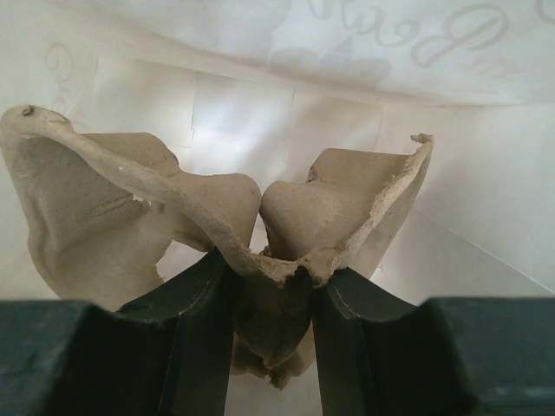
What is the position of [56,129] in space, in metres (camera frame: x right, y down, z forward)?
(-0.062, -0.022, 0.093)

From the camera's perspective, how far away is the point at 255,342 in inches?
4.42

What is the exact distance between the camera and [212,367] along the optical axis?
0.092 meters

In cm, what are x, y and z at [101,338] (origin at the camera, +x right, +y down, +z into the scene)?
(-2.2, 1.6, 4.1)

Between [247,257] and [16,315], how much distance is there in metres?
0.069

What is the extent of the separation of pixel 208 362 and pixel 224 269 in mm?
29

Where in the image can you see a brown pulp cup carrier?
(260, 217)

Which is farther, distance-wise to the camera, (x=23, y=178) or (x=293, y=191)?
(x=293, y=191)

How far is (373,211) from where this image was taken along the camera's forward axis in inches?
4.41

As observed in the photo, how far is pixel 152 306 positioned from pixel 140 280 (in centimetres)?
7.3

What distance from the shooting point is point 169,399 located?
0.064 meters

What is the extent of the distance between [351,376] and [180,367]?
33mm

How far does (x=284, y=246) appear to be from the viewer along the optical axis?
12.2 centimetres

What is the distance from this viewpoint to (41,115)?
0.094 meters

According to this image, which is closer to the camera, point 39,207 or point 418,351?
point 418,351

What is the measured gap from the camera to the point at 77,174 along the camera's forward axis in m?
0.114

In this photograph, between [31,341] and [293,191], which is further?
[293,191]

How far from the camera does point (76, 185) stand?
11.6cm
